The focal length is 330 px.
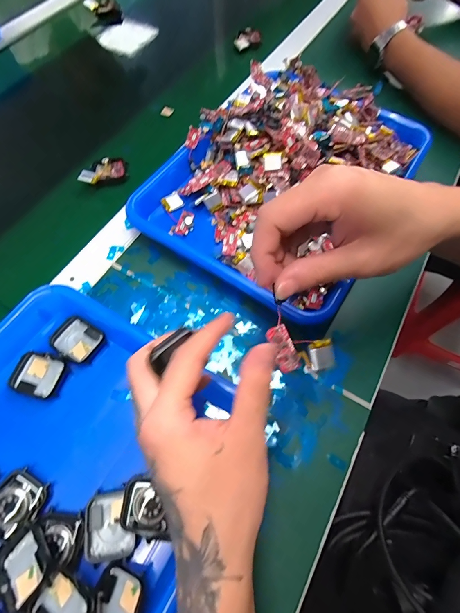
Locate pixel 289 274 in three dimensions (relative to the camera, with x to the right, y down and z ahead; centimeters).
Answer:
(3.8, -2.0, 20.7)

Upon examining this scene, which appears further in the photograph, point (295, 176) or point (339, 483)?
point (295, 176)

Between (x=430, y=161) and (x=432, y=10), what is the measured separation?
34.5cm

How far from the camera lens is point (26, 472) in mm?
259

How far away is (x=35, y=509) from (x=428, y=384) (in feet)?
3.71

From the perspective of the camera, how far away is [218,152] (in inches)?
15.25

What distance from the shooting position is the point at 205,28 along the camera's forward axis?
1.07m

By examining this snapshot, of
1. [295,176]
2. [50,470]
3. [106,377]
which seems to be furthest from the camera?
[295,176]

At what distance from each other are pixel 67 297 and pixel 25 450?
5.34 inches

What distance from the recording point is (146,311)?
333 mm

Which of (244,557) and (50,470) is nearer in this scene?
(244,557)

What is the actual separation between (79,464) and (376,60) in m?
0.66

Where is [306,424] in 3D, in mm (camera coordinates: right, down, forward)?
(69, 106, 295)

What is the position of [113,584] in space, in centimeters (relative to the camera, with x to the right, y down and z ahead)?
(-8.4, 19.9, 23.4)

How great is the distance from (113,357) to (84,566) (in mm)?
158

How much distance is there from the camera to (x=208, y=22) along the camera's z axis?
3.426ft

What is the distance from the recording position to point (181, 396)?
0.598ft

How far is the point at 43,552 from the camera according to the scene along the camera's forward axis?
228 mm

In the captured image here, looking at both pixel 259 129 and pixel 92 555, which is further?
pixel 259 129

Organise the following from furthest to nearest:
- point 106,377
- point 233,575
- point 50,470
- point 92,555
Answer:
point 106,377 > point 50,470 > point 92,555 > point 233,575

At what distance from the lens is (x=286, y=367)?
21.4 cm

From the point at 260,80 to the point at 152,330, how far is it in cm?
37.2

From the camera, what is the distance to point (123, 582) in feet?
0.77
